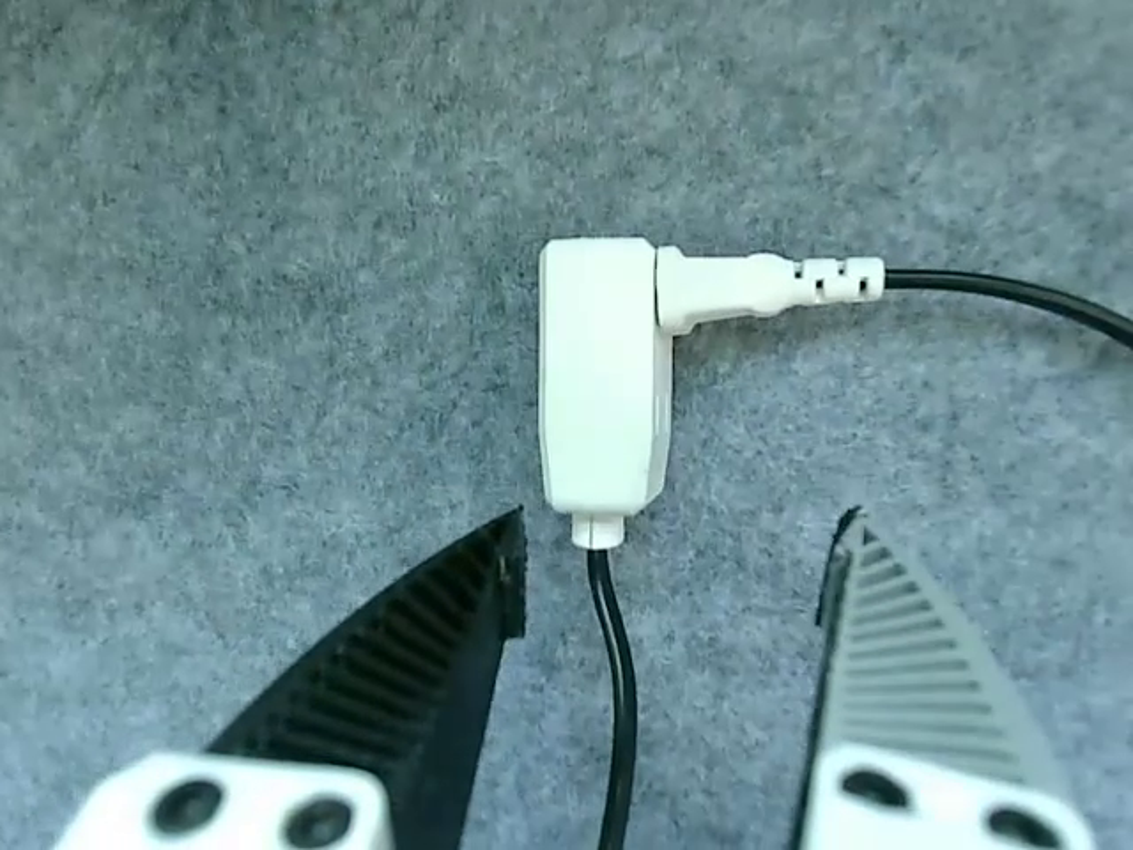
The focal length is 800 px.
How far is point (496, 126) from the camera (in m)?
0.168
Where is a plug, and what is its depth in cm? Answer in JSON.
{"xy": [604, 346], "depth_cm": 13.8}
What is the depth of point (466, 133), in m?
0.170
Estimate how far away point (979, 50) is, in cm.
13.9
